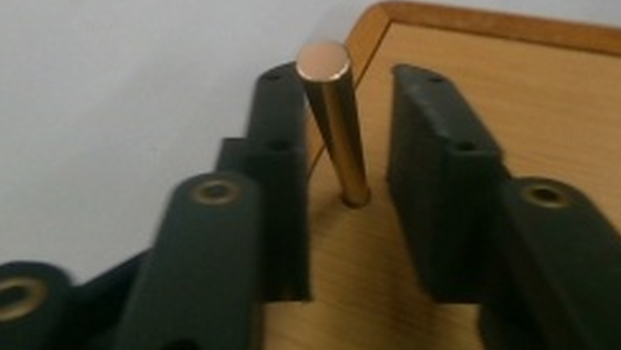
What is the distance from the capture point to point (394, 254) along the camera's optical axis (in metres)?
0.112

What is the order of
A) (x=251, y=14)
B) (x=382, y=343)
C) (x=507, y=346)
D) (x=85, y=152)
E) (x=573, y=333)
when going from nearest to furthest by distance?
(x=573, y=333), (x=507, y=346), (x=382, y=343), (x=85, y=152), (x=251, y=14)

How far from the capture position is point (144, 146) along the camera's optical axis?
132mm

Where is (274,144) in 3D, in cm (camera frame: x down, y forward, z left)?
(-0.5, 8.4, 0.5)

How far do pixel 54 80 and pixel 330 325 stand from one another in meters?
0.087

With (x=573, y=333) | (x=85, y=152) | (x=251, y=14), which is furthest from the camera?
(x=251, y=14)

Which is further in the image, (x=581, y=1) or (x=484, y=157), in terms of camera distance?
(x=581, y=1)

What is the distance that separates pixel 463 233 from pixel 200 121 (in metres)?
0.077

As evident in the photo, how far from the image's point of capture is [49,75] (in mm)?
132

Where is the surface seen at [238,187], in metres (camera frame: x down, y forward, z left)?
(0.002, 0.076, 0.010)

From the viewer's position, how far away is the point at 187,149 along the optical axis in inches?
5.32

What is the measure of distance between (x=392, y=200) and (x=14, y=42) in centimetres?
9.8

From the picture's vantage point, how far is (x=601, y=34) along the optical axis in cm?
14.8

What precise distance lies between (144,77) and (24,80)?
1.08 inches

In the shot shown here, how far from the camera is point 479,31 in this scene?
6.19 inches

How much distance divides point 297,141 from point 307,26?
8.3 centimetres

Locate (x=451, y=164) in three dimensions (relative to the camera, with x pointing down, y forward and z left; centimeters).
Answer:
(-0.2, 8.1, -2.0)

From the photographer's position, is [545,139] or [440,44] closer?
[545,139]

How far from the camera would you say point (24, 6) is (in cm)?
13.6

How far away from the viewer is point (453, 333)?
0.333 ft

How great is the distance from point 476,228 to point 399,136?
0.027 m

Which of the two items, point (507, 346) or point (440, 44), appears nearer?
point (507, 346)

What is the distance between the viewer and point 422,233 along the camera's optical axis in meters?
0.092
